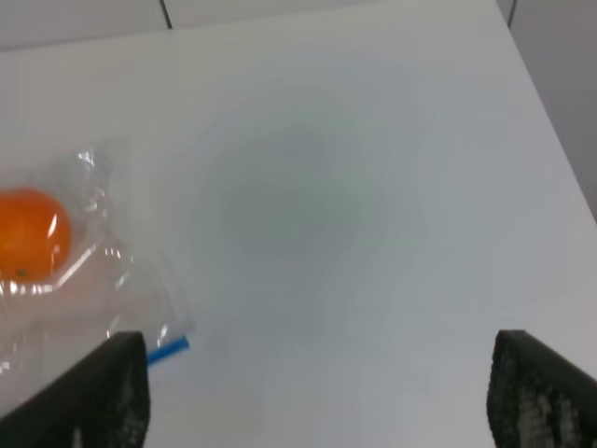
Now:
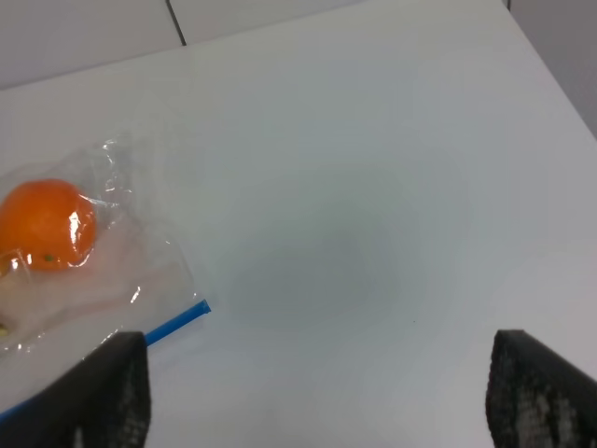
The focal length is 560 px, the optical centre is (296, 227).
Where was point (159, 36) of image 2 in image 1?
[143, 19]
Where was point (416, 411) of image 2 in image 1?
out of view
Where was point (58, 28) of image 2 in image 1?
[32, 3]
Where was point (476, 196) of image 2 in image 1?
[464, 243]
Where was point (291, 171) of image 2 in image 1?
[279, 194]
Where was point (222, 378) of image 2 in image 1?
[201, 420]
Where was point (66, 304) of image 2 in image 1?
[40, 323]
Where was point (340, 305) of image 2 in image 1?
[322, 351]
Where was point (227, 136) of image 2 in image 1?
[213, 145]
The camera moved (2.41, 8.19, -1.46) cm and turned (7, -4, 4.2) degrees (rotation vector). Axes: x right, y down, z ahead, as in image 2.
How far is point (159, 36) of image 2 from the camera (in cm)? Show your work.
Match in image 1: (143, 19)
Lens distortion: small
Corrected for the turn = (143, 19) rotated by (-7, 4, -4.2) degrees = (177, 106)
Shift in y = 106 - 36 = 70 px
Pixels from centre = 106 - 227 = -121 px
Depth = (focal length · move down - pixels from centre · move ahead) / shift = (560 · 8.19 - (-121) · (-1.46)) / 70 = (4586.4 - 176.66) / 70 = 4409.74 / 70 = 63.0 cm
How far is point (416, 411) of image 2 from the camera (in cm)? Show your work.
Match in image 1: out of view, so can't triangulate
Depth ≈ 36.2 cm
